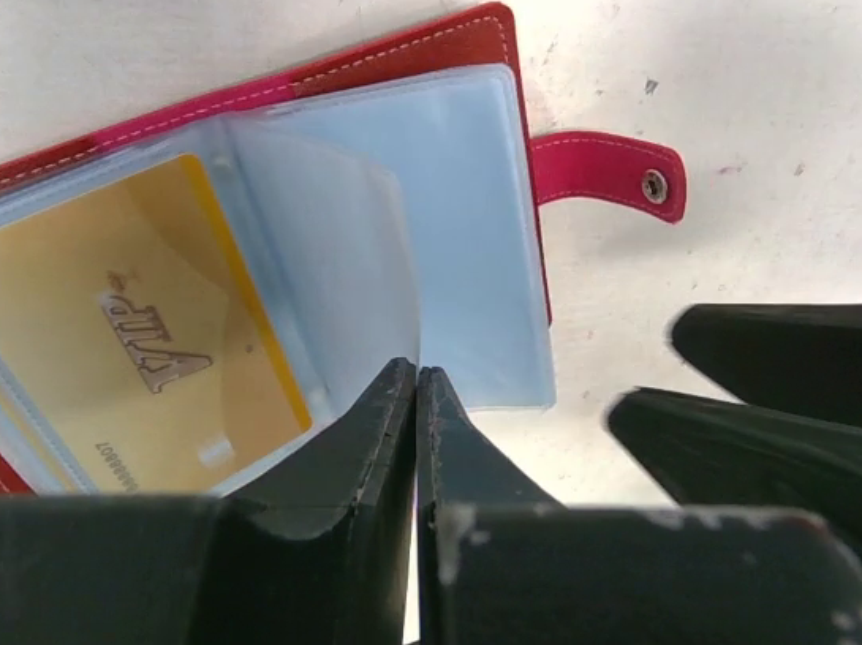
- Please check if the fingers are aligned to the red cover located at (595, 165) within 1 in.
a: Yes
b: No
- b
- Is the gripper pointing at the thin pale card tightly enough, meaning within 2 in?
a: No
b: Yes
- a
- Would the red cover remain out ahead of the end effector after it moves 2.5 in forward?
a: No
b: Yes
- b
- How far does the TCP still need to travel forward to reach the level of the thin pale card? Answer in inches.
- 0.7 in
